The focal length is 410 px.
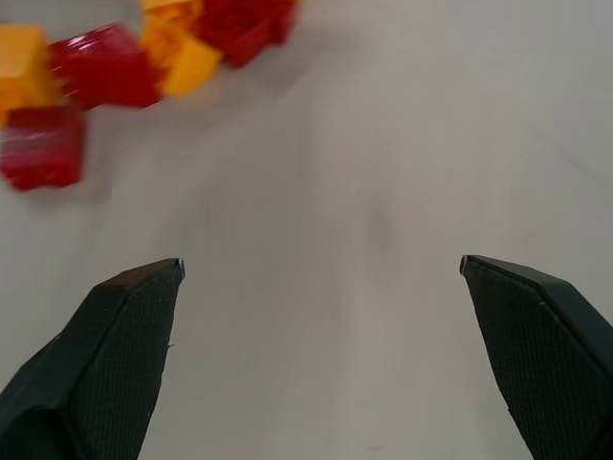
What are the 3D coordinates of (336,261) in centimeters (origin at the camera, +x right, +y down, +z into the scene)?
(1.4, 1.4, 18.7)

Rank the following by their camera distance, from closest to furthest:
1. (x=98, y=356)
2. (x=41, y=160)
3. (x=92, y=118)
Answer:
(x=98, y=356), (x=41, y=160), (x=92, y=118)

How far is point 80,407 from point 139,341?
0.019m

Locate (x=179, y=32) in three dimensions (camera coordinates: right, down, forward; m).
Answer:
(-0.069, -0.108, 0.225)

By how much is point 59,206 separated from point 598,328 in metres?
0.215

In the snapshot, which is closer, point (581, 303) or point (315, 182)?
point (581, 303)

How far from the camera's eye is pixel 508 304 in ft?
0.270

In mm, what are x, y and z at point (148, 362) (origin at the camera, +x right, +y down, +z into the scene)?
(-30, 25, 78)

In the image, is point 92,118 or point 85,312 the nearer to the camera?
point 85,312

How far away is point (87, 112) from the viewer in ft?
0.743

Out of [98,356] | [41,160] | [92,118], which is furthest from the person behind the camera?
[92,118]

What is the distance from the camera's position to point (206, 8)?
24.0 cm

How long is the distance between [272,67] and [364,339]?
173 millimetres

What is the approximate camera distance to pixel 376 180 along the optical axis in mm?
212

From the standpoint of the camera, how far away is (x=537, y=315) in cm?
7.2

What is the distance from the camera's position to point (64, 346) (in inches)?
2.42

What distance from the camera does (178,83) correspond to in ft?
0.752

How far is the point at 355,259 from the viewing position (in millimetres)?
187

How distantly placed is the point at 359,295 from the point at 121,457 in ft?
0.407

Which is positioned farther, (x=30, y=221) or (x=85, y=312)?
(x=30, y=221)

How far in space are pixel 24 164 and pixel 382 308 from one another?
0.171 metres

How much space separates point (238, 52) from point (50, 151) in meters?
0.112

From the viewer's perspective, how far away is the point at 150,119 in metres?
0.228
